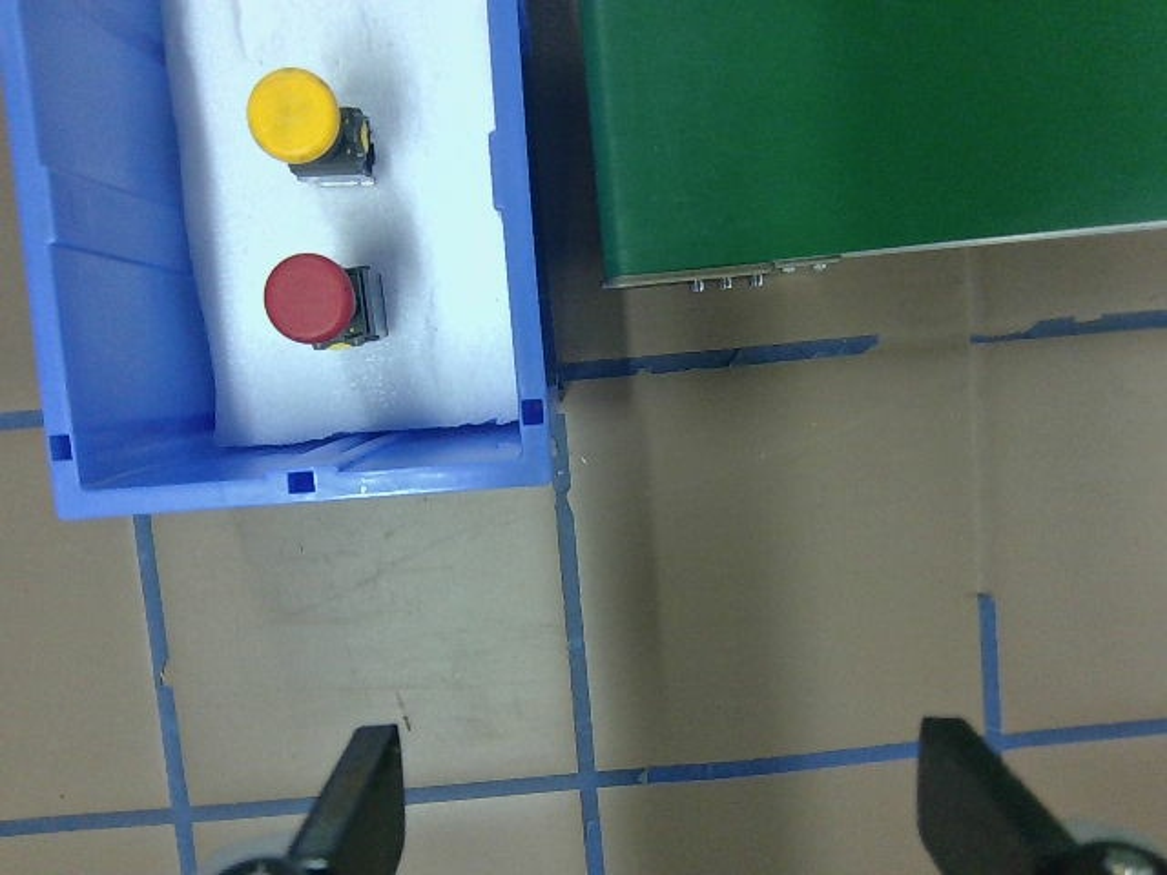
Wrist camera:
(1) I'd like to know the width of the red button.
1) 12 centimetres
2) 8 centimetres
3) 4 centimetres
4) 6 centimetres
Solution: 3
(2) Distance between the foam at column 407, row 62 and the red button at column 310, row 301 please
1) 4 centimetres
2) 6 centimetres
3) 15 centimetres
4) 9 centimetres
Solution: 3
(3) Please tell me whether the red button or the foam is farther from the camera.
1) the foam
2) the red button
Solution: 1
